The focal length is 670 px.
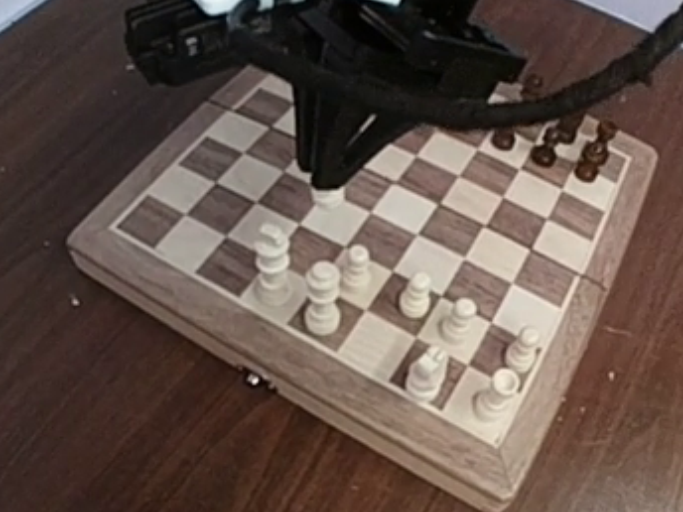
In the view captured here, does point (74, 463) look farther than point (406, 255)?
No

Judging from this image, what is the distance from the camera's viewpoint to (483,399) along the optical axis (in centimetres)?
32.0

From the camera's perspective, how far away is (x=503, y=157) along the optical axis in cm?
42.6

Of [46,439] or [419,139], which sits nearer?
[46,439]

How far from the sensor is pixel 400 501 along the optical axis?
317 millimetres

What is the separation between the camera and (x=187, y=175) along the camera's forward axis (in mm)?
405

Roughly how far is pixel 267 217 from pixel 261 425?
12.1 centimetres

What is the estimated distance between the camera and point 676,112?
0.510 meters

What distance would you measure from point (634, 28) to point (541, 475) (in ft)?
1.508

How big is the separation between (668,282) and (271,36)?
310 millimetres

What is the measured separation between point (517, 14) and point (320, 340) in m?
0.397

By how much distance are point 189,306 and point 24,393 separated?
10.8 centimetres

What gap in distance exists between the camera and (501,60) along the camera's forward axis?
25.0 cm

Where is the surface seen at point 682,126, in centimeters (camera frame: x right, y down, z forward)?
(28.2, -11.0, 50.1)

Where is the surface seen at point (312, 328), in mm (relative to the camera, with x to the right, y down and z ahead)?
(-15, 37, 342)

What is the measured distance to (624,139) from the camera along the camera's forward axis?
1.464ft

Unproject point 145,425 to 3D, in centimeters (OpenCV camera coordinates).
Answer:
(-10.3, 8.9, 33.4)

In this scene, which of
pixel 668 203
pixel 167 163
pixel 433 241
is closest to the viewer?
pixel 433 241

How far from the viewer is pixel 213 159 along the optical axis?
16.30 inches

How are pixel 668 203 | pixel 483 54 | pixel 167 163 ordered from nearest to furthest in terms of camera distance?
pixel 483 54, pixel 167 163, pixel 668 203

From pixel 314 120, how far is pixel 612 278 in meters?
0.201

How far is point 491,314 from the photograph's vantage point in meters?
0.355

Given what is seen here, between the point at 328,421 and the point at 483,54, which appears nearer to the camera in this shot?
the point at 483,54
